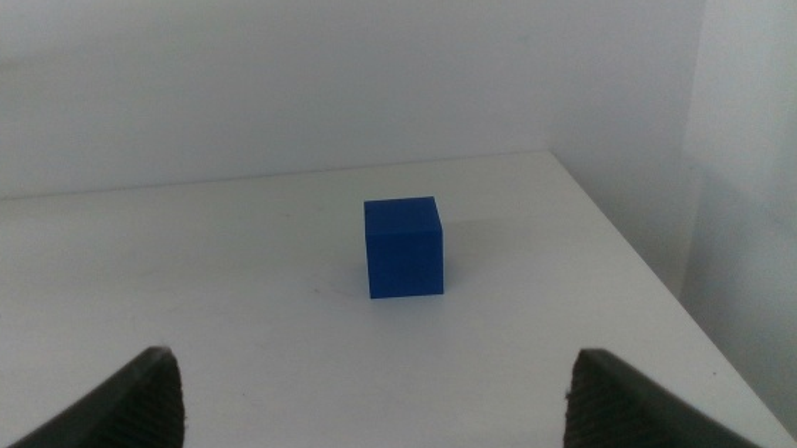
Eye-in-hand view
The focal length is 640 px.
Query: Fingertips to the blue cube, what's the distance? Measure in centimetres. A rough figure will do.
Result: 31 centimetres
